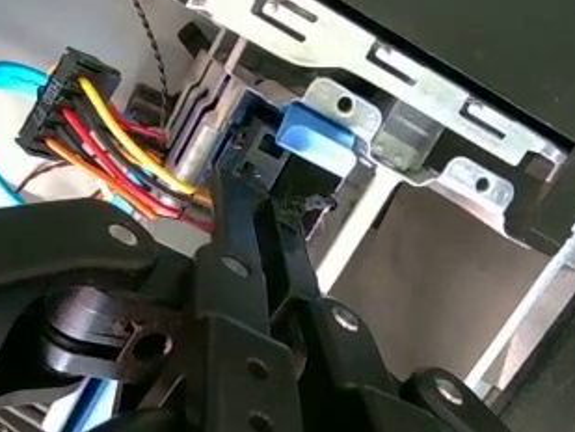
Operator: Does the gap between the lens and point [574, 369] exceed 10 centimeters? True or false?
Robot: True
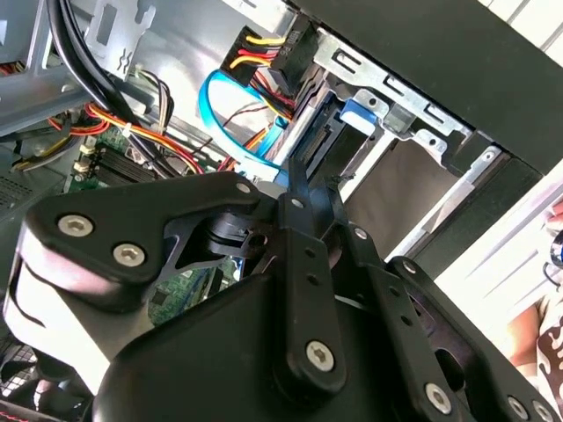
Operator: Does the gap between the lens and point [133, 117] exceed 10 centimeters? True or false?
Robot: True
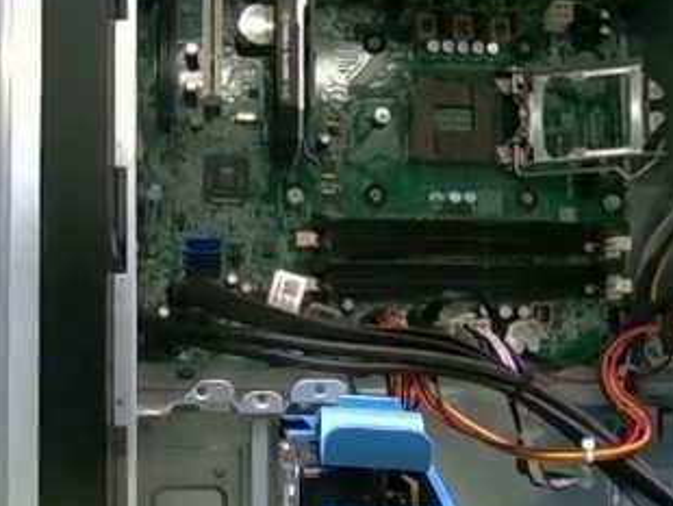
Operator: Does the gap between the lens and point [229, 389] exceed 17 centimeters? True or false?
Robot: True
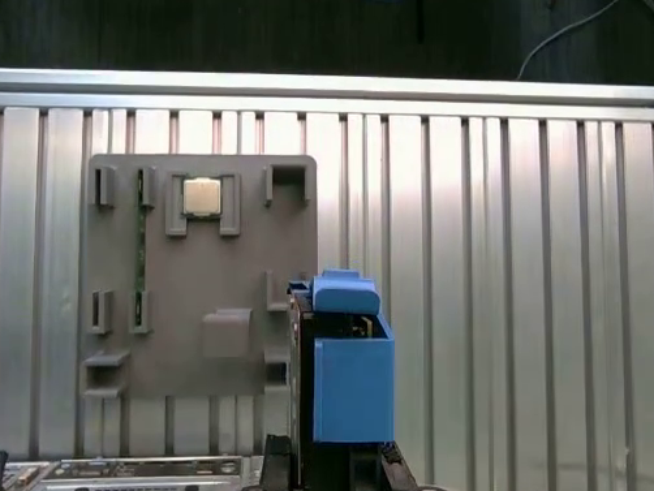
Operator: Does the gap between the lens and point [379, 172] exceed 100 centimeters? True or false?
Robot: False
